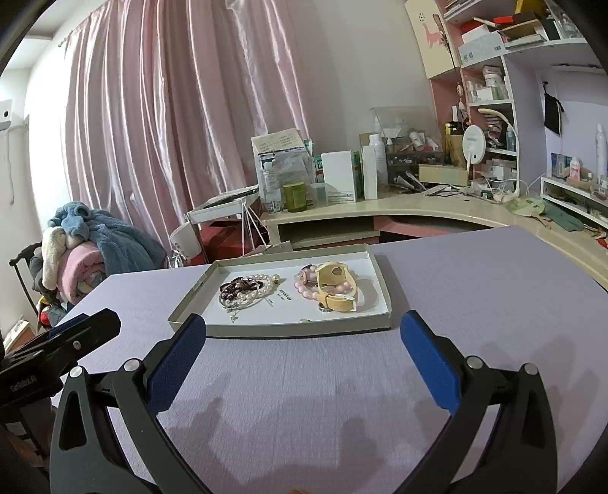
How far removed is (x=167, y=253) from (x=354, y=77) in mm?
1362

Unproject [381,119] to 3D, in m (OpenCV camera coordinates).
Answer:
(0.373, -0.614, 0.960)

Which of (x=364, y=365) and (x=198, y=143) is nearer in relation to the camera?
(x=364, y=365)

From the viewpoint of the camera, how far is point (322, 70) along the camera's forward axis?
2.941 feet

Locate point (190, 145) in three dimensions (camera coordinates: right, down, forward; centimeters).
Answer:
(-55.8, -50.3, 98.2)

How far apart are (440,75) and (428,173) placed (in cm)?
57.1

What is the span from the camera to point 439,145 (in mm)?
937

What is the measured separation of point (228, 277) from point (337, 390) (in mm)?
307

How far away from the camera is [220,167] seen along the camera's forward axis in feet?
3.313

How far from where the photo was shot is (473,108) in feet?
2.227

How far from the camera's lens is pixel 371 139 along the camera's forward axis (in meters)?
0.948

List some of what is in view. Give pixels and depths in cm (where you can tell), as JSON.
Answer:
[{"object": "cluttered beige desk", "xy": [380, 216], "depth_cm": 76.6}, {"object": "shallow grey tray", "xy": [189, 304], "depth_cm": 33.7}, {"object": "dark red bead string", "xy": [247, 288]}, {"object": "pink curtain", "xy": [171, 133], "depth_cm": 90.0}, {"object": "pink bead bracelet", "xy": [304, 285]}, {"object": "yellow watch strap", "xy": [336, 285], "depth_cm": 33.8}]

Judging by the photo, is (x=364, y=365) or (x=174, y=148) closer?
(x=364, y=365)

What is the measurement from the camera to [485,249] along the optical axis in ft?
1.154

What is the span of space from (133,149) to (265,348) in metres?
1.273

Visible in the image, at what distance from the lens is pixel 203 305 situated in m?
0.352

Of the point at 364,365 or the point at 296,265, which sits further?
the point at 296,265

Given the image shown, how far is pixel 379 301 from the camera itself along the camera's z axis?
11.70 inches
